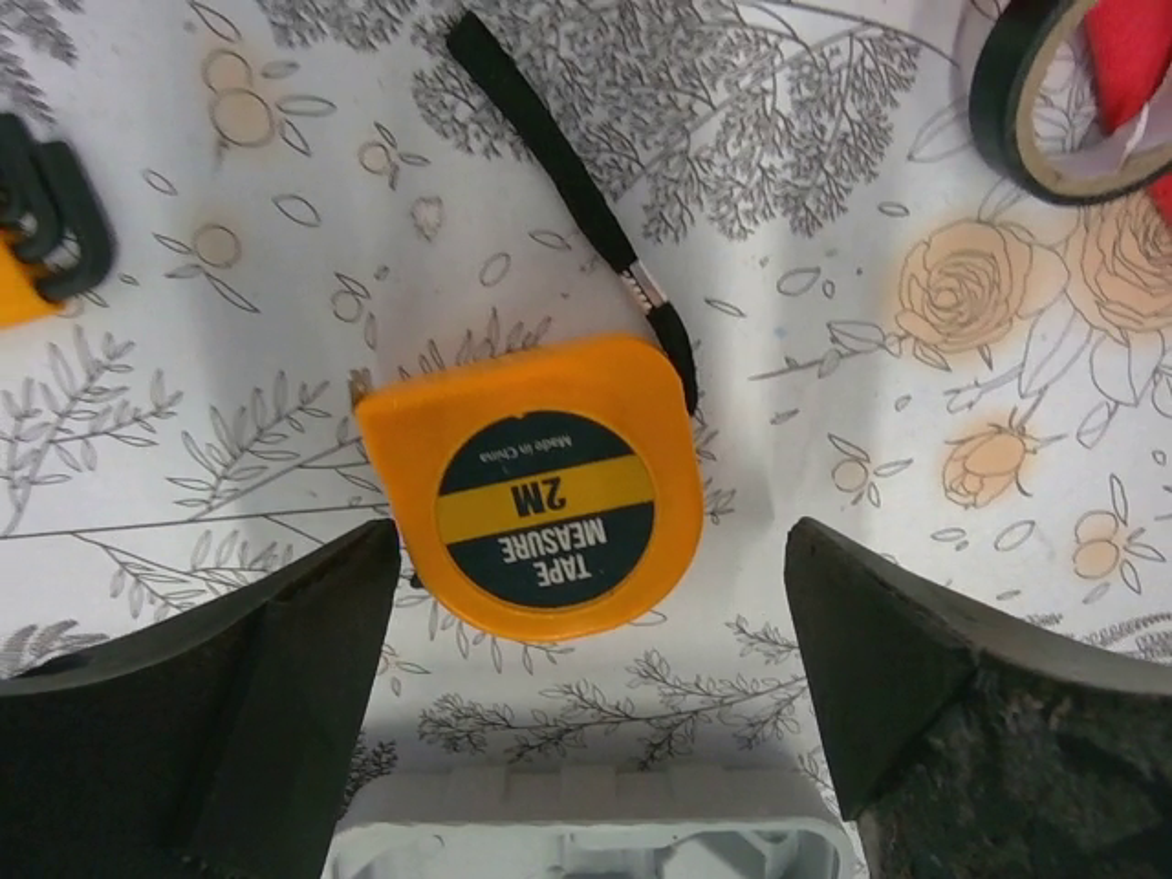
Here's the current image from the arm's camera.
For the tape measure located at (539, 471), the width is 6 centimetres.
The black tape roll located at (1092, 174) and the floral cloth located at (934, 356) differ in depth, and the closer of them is the black tape roll.
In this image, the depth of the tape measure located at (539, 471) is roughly 13 centimetres.
